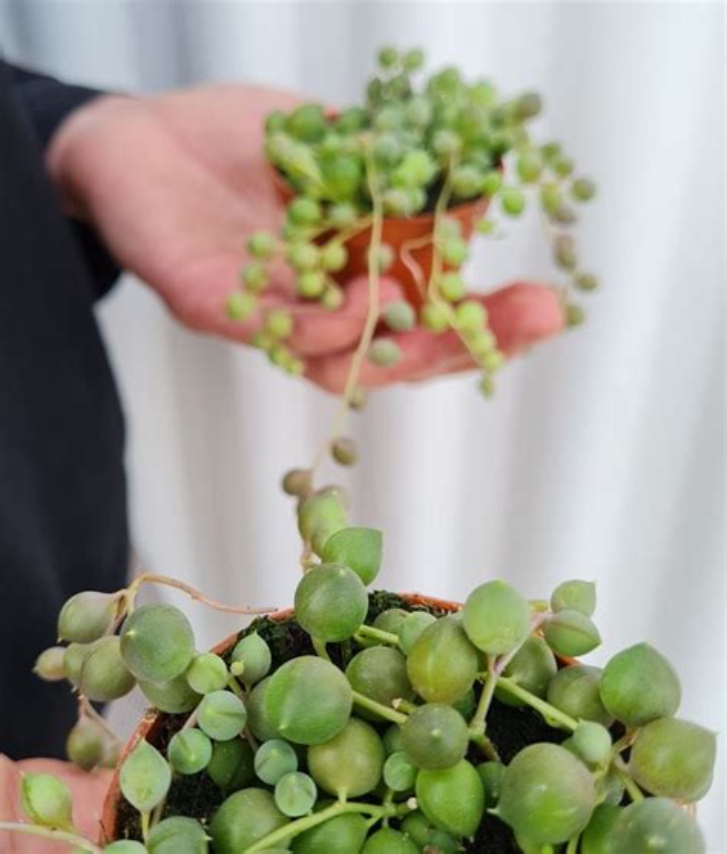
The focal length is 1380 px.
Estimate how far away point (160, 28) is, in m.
0.446
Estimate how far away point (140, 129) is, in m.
0.404
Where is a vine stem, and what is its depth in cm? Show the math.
Pixel: (371, 312)
Edges: (313, 471), (368, 149)
Span in pixels = √((368 − 313)² + (471 − 149)²) = 327 px
Real span ≈ 7.6 cm
Depth = focal length × real span ÷ span in pixels = 1380 × 7.6 ÷ 327 = 32.1 cm
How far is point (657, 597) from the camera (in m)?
0.489
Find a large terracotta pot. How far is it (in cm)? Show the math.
Pixel: (158, 719)
Edges: (103, 805), (431, 597)
Span in pixels = √((431 − 103)² + (805 − 597)²) = 388 px
Real span ≈ 6.0 cm
Depth = focal length × real span ÷ span in pixels = 1380 × 6.0 ÷ 388 = 21.3 cm
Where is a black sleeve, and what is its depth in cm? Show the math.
Pixel: (43, 123)
Edges: (31, 71), (108, 289)
Span in pixels = √((108 − 31)² + (289 − 71)²) = 231 px
Real span ≈ 6.9 cm
Depth = focal length × real span ÷ span in pixels = 1380 × 6.9 ÷ 231 = 41.2 cm
